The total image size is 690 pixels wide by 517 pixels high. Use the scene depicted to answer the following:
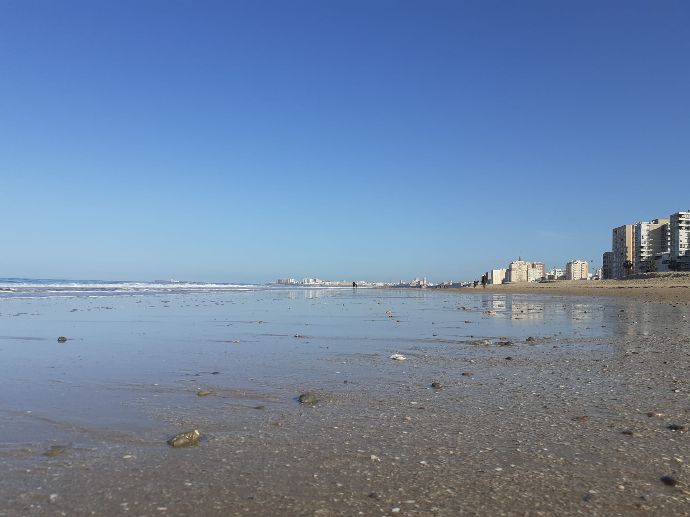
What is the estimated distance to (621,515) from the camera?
2486 mm

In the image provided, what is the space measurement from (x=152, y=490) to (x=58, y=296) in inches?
1263

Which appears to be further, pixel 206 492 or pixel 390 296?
pixel 390 296

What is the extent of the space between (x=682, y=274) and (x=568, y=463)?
231 feet

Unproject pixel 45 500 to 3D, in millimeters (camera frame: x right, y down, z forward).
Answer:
(-1707, 1379, 2660)

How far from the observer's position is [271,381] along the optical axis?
18.7 feet

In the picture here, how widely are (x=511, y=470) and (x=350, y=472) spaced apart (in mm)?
1047

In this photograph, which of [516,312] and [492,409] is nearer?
[492,409]

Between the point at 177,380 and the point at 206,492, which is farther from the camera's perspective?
the point at 177,380

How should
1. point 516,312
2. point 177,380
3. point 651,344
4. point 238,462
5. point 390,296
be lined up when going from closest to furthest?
1. point 238,462
2. point 177,380
3. point 651,344
4. point 516,312
5. point 390,296

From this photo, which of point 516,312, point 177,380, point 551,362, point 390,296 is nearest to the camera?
point 177,380

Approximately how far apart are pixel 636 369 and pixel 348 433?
468 centimetres

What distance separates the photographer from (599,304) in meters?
23.3

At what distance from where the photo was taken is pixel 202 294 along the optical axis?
37469 millimetres

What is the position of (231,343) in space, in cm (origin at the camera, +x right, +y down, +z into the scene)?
(-220, 165, 907)

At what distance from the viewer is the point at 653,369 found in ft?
20.6

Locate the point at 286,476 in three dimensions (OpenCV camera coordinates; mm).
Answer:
(-370, 1386, 2969)

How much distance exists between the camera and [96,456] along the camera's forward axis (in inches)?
129

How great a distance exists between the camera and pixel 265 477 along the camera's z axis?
2955 millimetres

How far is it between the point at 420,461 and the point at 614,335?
896 centimetres

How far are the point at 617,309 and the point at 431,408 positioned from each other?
59.1 ft

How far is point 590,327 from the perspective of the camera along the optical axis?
1207 centimetres

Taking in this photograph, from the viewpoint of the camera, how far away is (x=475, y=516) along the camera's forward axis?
248 centimetres
